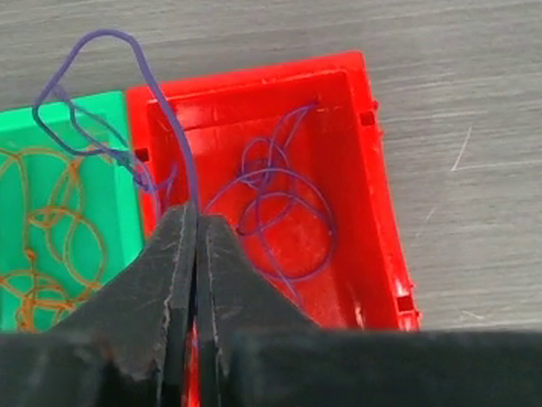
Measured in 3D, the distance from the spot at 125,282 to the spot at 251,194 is 0.296 metres.
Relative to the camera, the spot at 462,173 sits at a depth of 0.400 metres.
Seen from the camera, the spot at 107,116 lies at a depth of 0.323 metres.
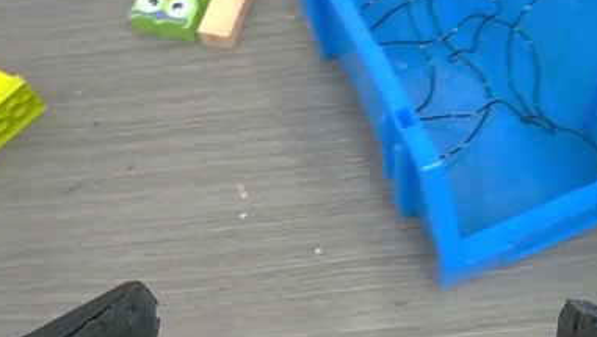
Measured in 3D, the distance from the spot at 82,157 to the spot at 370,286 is 0.219 metres.
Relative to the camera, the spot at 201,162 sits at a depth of 0.470 metres.
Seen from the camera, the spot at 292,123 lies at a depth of 0.476 metres.
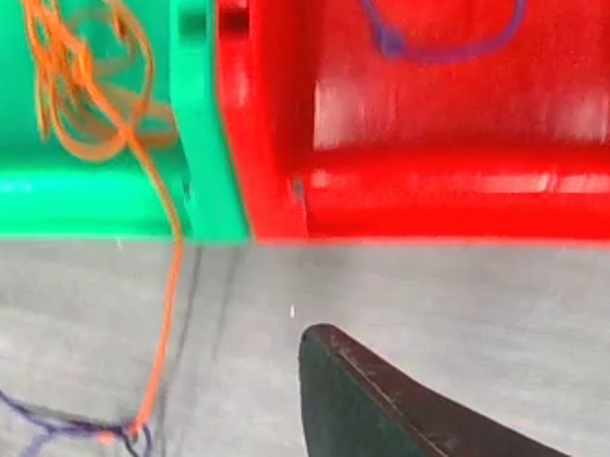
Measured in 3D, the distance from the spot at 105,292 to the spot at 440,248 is 0.111 metres.
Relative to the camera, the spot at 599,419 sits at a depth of 0.257 metres.
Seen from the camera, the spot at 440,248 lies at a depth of 0.256 metres.
